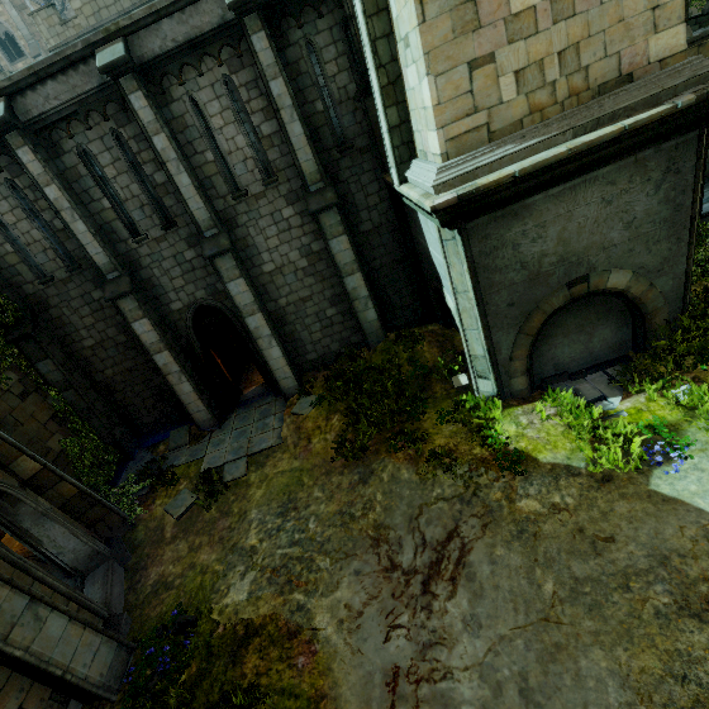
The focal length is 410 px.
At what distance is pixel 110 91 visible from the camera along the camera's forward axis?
10.2 metres

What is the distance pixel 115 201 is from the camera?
1152 cm

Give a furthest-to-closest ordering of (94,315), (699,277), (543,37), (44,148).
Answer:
(94,315) → (44,148) → (699,277) → (543,37)

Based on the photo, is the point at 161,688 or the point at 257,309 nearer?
the point at 161,688

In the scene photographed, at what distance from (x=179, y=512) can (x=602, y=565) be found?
32.4 ft

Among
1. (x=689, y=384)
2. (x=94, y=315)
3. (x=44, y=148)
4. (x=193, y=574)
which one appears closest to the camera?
(x=689, y=384)

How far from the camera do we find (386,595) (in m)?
7.06

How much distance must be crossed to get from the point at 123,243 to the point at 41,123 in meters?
3.19

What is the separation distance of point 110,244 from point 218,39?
6020 millimetres

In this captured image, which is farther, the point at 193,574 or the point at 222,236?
the point at 222,236

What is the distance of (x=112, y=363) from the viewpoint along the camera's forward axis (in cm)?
1346

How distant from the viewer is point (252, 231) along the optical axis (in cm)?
1212

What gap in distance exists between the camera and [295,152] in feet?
35.8

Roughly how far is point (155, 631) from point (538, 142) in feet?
38.8

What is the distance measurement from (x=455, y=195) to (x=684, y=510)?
635 centimetres

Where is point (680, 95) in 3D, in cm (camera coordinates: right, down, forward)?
(536, -425, 692)

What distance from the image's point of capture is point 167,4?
30.8 ft

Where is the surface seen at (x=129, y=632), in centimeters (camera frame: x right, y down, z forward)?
(-495, 613, 861)

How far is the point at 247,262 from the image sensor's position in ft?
40.9

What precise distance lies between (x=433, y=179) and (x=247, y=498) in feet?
29.1

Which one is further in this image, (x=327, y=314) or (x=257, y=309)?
(x=327, y=314)

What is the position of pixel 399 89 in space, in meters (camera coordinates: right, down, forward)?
(0.91, -5.36, 8.49)

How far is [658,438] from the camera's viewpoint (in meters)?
7.61
